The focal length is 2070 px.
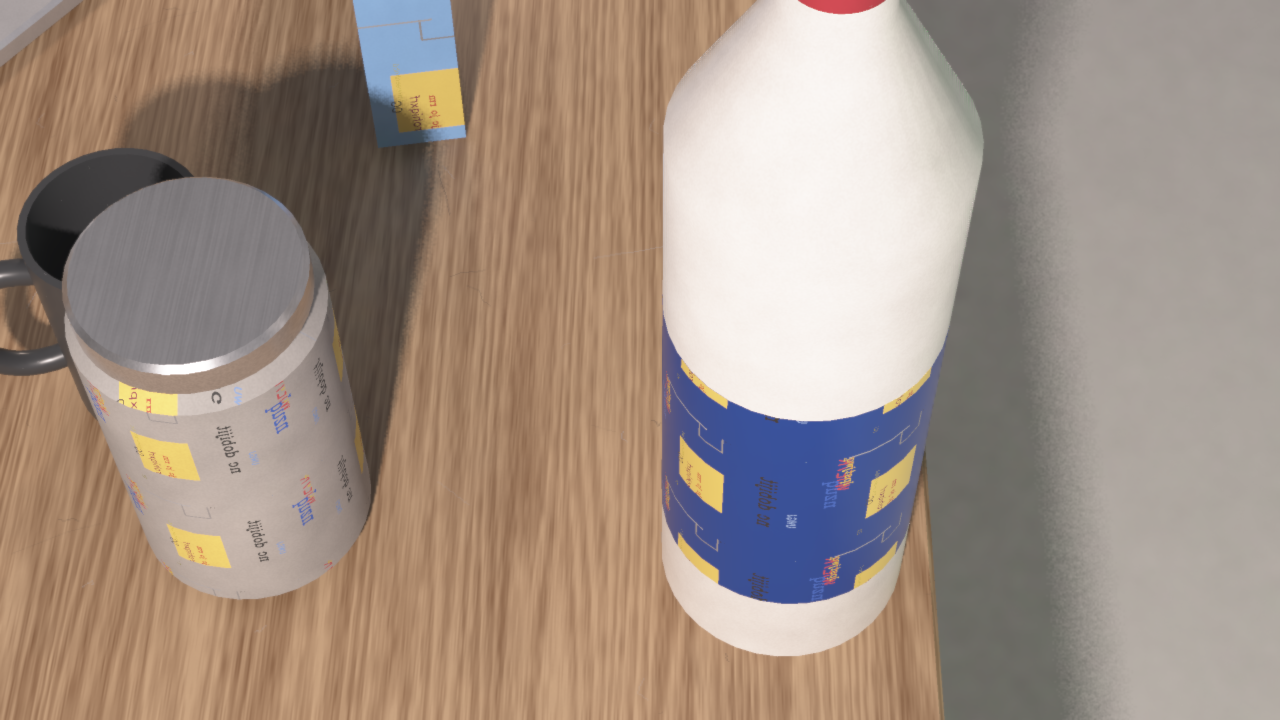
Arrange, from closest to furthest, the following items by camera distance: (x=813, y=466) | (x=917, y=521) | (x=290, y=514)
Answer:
(x=813, y=466) → (x=290, y=514) → (x=917, y=521)

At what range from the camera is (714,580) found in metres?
0.707

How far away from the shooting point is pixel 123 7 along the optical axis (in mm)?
917

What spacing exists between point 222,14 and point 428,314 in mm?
192

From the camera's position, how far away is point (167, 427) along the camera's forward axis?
0.649 metres

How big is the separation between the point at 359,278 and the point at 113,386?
197 millimetres

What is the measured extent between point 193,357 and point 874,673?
26.6 cm

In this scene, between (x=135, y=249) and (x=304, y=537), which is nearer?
(x=135, y=249)

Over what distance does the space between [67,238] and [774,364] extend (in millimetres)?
312

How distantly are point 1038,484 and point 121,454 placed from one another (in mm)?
1099

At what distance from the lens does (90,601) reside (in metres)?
0.750

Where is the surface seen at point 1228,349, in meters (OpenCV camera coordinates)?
(0.495, -0.009, 1.736)

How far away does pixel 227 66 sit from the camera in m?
0.896

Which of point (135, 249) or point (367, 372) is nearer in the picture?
point (135, 249)

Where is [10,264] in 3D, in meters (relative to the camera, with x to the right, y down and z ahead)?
(-0.224, -0.034, 0.734)

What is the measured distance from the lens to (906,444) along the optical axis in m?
0.643

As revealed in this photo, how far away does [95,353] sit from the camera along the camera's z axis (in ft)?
2.086

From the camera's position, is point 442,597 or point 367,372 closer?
point 442,597

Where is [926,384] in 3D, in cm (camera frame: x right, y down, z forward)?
(8.7, 0.7, 62.4)

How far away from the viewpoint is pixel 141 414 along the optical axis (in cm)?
64.6

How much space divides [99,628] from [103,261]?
159 mm

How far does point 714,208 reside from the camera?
0.549m

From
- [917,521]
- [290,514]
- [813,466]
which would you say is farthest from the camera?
[917,521]
